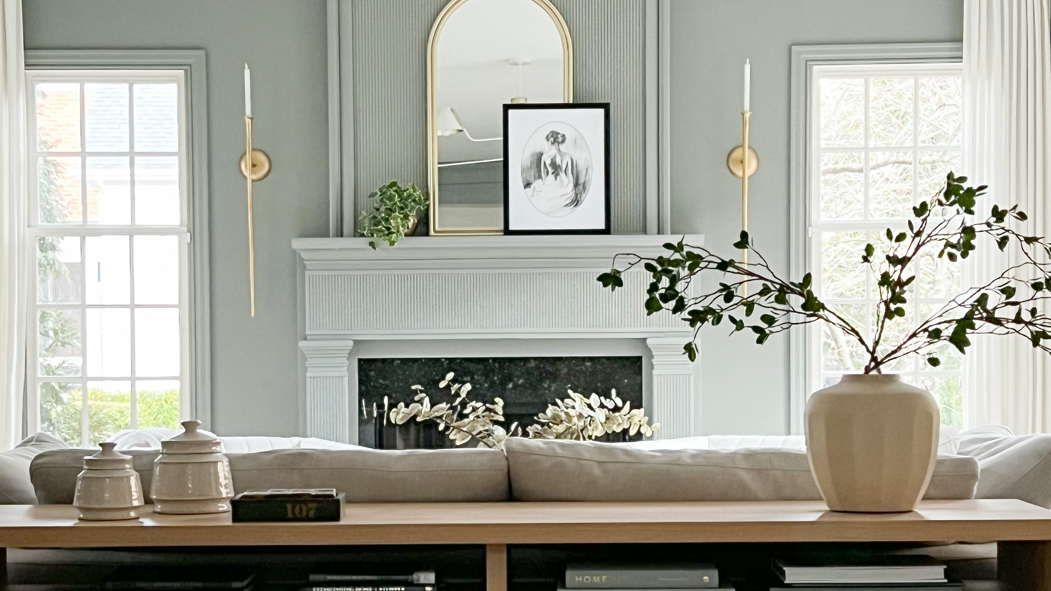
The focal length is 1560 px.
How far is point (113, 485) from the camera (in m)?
2.67
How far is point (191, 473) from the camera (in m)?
2.77
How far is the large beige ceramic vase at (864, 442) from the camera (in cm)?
269.7
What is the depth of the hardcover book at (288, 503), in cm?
267.2
